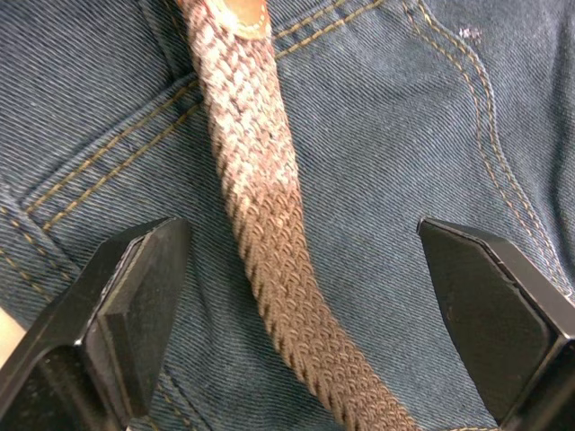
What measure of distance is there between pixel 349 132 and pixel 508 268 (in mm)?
69

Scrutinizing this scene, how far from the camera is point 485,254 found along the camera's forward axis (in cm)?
7.2

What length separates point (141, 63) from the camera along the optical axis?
0.095 metres

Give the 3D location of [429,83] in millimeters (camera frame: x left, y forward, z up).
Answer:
(-51, 128, 48)

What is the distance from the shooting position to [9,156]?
3.35 inches

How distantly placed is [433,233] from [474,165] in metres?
0.059

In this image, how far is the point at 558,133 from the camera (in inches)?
5.60

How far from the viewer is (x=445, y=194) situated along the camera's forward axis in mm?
132

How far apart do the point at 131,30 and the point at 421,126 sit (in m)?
0.098

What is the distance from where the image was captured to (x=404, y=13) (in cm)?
12.5

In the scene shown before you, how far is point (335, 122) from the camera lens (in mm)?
119

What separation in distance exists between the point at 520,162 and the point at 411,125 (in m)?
0.053

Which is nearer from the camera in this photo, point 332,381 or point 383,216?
point 332,381

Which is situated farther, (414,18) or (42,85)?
(414,18)

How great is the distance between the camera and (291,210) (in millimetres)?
94

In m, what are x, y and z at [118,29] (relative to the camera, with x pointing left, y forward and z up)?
(0.045, 0.092, 0.049)

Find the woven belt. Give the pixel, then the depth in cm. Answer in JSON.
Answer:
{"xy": [269, 259], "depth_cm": 8.7}
